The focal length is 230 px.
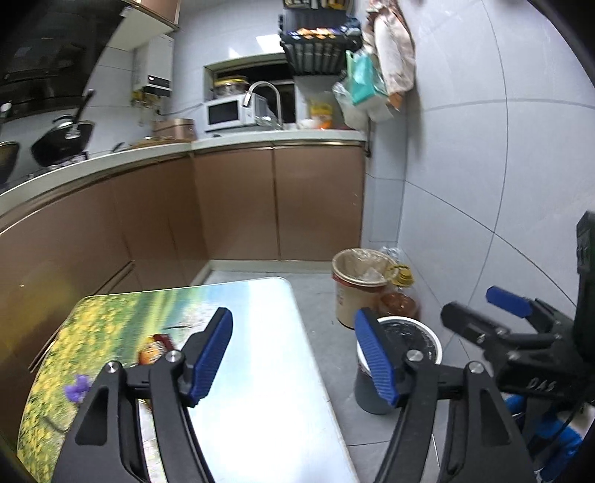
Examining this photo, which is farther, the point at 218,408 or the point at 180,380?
the point at 218,408

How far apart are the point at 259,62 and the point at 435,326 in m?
2.089

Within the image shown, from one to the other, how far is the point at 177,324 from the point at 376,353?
0.400 m

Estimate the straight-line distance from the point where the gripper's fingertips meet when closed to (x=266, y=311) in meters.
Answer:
0.300

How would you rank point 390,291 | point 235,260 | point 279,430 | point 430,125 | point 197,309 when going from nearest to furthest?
point 279,430, point 197,309, point 430,125, point 390,291, point 235,260

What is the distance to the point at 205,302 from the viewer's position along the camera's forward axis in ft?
1.430

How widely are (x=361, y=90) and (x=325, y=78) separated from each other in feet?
2.762

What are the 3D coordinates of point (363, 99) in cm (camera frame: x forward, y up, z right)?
(71.7, 58.5, 27.0)

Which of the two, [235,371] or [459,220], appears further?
[459,220]

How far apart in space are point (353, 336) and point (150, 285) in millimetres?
886

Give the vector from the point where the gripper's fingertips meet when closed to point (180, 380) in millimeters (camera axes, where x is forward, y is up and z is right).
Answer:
(-65, -13, -41)

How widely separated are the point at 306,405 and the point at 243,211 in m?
1.098

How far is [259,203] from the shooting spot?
1.192 metres

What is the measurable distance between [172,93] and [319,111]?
121.7cm

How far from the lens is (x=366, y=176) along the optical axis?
1.044m

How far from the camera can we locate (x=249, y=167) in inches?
43.61

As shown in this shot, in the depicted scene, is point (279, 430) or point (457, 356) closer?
point (279, 430)

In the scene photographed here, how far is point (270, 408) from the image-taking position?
24.1 centimetres

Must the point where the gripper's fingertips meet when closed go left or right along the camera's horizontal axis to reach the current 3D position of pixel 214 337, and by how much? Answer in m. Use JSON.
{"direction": "left", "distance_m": 0.035}

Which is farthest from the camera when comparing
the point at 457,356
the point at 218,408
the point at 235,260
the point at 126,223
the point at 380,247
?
the point at 235,260

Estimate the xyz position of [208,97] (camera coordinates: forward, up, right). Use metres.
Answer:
(1.428, 1.215, -0.689)

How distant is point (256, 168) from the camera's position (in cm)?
110.9

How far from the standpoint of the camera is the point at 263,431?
21.0 cm

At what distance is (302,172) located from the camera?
1101 millimetres

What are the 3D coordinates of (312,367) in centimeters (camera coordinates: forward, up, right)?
(30.0, -17.0, 2.6)

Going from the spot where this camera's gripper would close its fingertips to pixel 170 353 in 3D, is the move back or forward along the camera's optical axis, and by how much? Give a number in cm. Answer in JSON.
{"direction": "back", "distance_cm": 5.7}

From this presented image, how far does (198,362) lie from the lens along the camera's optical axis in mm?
73
